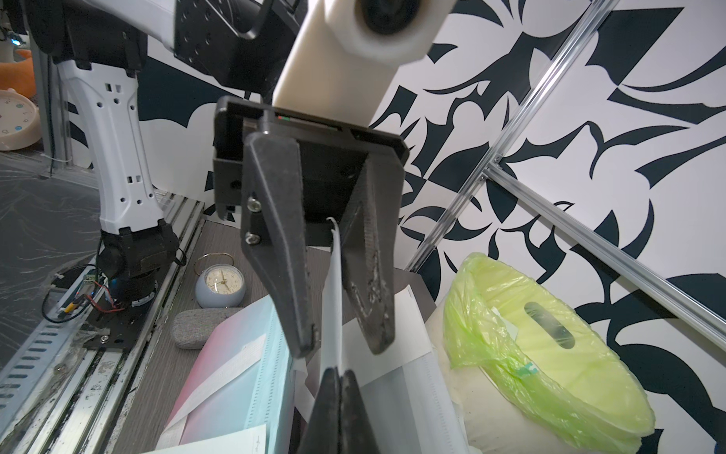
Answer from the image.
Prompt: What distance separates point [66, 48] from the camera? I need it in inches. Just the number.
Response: 10.6

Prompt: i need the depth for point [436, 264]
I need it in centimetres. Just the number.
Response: 94.4

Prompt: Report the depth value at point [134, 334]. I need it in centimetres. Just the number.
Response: 38.3

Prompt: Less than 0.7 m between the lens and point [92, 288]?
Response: Yes

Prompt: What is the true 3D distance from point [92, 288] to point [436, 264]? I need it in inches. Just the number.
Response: 34.5

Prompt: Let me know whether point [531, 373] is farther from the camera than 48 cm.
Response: No

